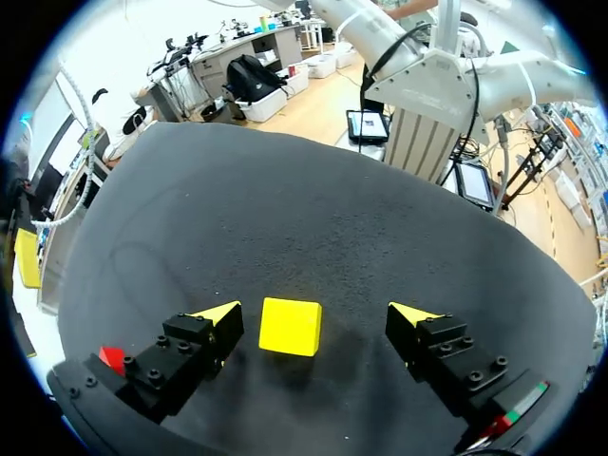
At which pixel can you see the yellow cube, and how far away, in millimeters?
(292,326), 98 millimeters

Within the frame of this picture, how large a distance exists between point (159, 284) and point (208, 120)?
1.710 meters

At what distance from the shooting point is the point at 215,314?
83 millimetres

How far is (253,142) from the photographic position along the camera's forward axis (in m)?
0.215

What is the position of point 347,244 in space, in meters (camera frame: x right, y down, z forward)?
(0.025, 0.009, 0.148)

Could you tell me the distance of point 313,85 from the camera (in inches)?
69.13

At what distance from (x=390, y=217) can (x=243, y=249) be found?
0.123m

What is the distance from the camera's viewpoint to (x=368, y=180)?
0.565ft

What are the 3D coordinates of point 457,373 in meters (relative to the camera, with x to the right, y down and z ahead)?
(0.045, 0.044, 0.038)

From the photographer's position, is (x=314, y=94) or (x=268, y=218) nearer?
(x=268, y=218)

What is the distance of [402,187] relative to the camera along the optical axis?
16.5 centimetres

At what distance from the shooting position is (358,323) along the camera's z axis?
12.3 centimetres

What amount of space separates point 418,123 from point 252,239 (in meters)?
0.429

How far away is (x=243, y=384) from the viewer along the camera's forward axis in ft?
0.358

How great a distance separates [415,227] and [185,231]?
21.3 centimetres

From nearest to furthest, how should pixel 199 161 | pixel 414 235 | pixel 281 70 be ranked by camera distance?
pixel 414 235 < pixel 199 161 < pixel 281 70

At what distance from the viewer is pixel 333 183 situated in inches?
6.85

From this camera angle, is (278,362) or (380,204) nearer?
(278,362)
